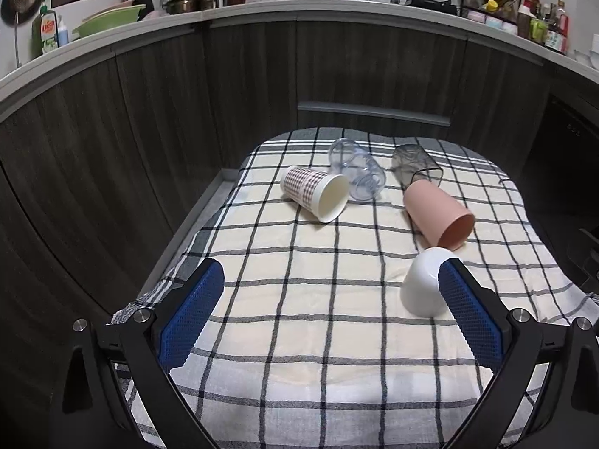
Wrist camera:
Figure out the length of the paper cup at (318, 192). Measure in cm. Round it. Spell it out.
Eleven centimetres

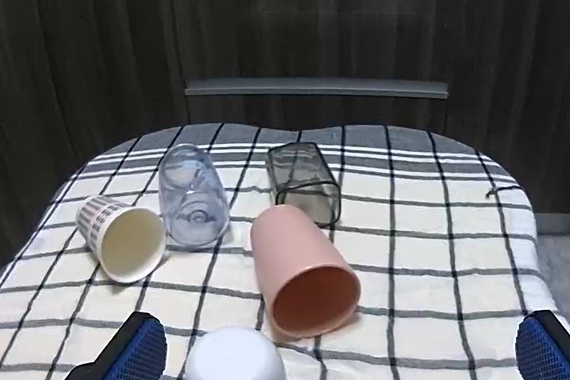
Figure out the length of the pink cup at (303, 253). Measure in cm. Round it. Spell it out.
Twelve centimetres

